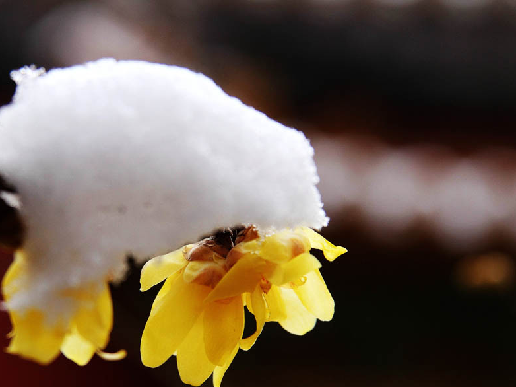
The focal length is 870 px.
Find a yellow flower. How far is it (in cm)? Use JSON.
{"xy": [225, 293], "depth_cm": 11.6}
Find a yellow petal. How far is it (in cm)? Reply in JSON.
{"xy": [171, 321], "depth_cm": 11.9}
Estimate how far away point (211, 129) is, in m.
0.108
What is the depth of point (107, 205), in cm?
10.3
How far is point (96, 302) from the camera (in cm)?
10.2
